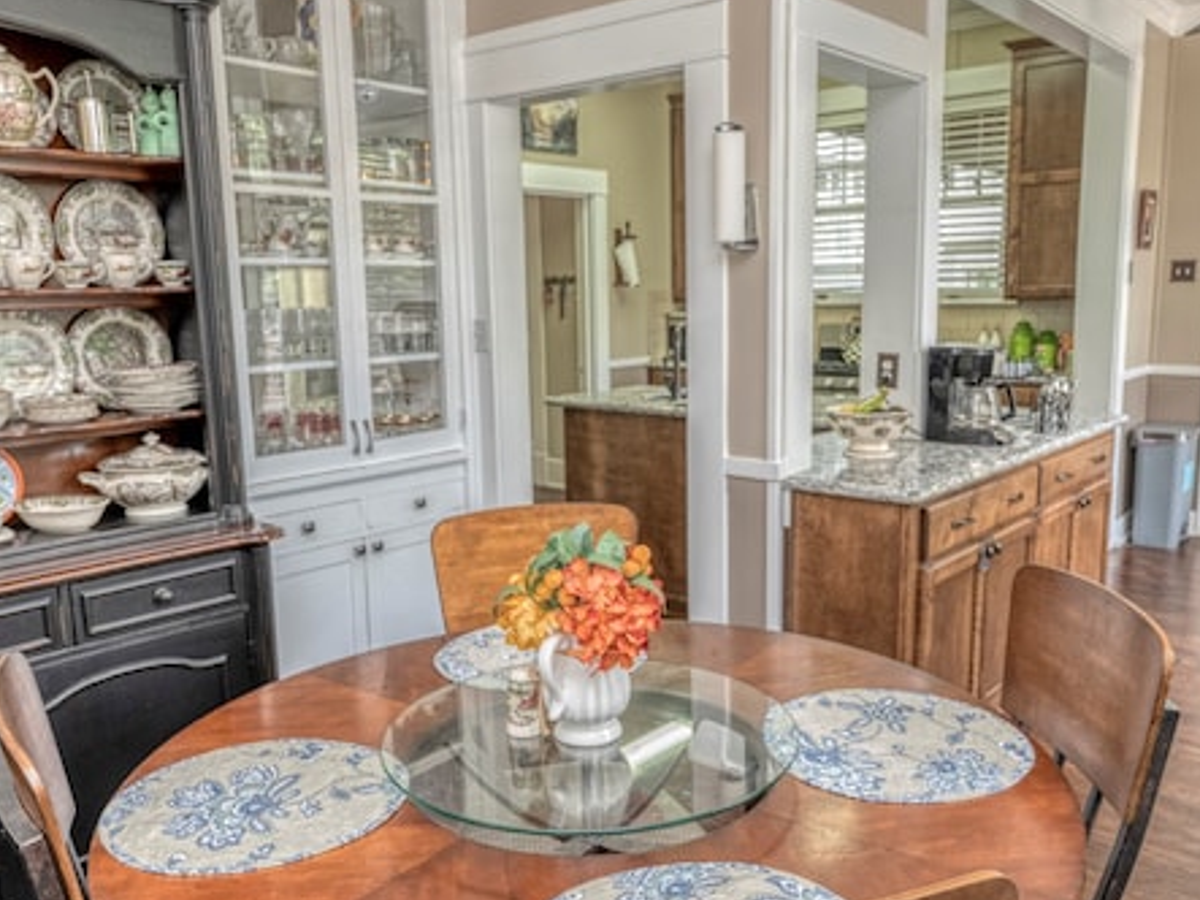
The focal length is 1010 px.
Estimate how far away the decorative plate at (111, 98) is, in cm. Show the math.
Edge pixels: (95, 59), (95, 152)
Real span ≈ 23.0 cm
Span in the image = 152 - 59 = 93 px
Distance = focal length × real span / span in the image = 1010 × 23.0 / 93 = 249.8 cm
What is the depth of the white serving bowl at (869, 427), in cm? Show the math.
Edge pixels: (830, 423), (908, 423)
Real span ≈ 23.2 cm
Span in the image = 908 - 830 = 78 px
Distance = focal length × real span / span in the image = 1010 × 23.2 / 78 = 300.4 cm
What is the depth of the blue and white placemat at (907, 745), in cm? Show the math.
Edge pixels: (794, 753), (1035, 752)
Real span ≈ 35.0 cm
Span in the image = √((1035 - 794)² + (753 - 752)²) = 241 px
Distance = focal length × real span / span in the image = 1010 × 35.0 / 241 = 146.7 cm
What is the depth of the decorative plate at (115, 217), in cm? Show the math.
Edge pixels: (53, 223), (163, 223)
Real span ≈ 27.6 cm
Span in the image = 163 - 53 = 110 px
Distance = focal length × real span / span in the image = 1010 × 27.6 / 110 = 253.4 cm
